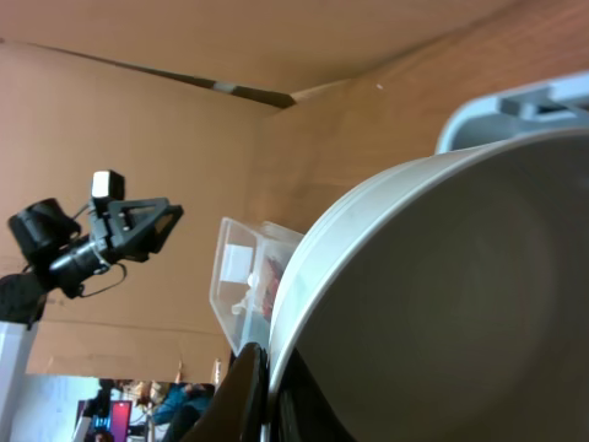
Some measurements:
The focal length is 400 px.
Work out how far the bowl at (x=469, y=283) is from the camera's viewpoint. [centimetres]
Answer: 13.7 centimetres
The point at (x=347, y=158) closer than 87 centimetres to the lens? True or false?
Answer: true
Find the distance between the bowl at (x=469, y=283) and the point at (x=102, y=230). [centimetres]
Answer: 48.1 centimetres
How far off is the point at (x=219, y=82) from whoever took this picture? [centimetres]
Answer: 105.4 centimetres
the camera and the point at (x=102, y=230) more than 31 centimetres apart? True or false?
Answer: true
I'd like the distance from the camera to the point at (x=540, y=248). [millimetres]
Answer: 133 millimetres
